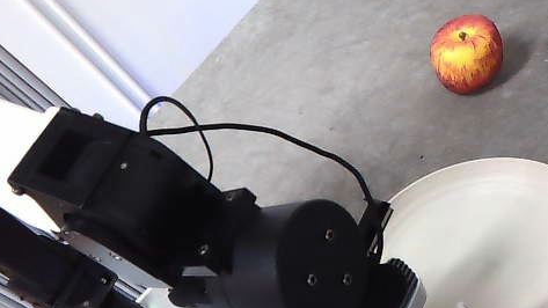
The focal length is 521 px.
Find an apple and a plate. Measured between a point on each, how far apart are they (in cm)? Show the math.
Apple: at (468, 52), depth ≈ 51.6 cm
Plate: at (509, 244), depth ≈ 44.2 cm
Difference in the image plane ≈ 18.5 cm
Depth difference = 51.6 − 44.2 = 7.4 cm
Straight-line distance = √(difference in the image plane² + depth difference²) = √(18.5² + 7.4²) = 19.9 cm
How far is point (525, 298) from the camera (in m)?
0.409
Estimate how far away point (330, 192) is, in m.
0.593
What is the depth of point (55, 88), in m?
1.414
